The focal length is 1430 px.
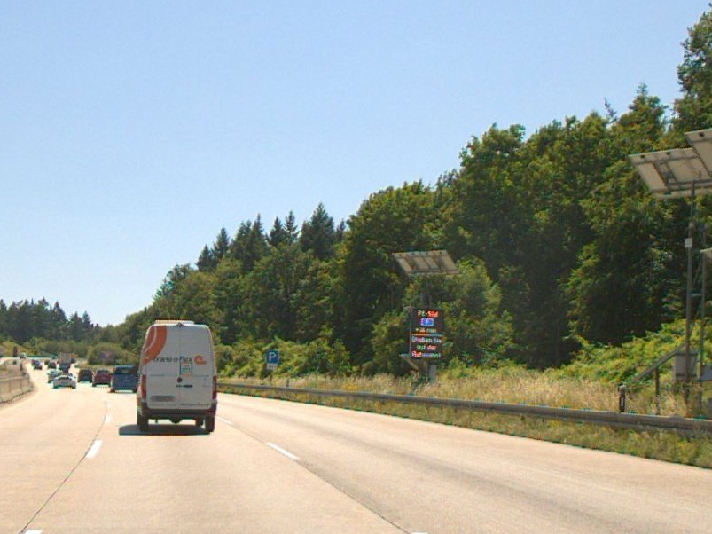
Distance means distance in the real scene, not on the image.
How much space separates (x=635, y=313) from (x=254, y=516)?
62977 mm

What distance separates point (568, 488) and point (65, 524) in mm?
8190

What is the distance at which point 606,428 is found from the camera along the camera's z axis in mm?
31441

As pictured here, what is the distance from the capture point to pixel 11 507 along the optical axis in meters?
15.7

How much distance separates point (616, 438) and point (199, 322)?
41.2 feet

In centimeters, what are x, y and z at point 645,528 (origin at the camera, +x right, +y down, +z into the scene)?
(292, 253, 1475)

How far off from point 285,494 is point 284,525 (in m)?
3.60

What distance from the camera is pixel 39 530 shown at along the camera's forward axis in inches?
531

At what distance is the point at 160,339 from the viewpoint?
34.2 meters

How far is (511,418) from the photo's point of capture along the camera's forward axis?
4053 centimetres

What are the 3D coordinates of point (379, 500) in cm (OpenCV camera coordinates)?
(28, 270, 1738)

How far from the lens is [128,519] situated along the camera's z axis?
1487cm

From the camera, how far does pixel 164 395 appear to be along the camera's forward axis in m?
34.0

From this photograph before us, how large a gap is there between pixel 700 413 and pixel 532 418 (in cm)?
946

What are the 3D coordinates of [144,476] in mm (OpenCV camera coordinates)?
(-3116, 2948, 20869)

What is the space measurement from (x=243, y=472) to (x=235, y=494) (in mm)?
4231

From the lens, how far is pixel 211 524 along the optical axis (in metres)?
14.4

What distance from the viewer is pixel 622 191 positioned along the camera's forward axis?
75710 mm
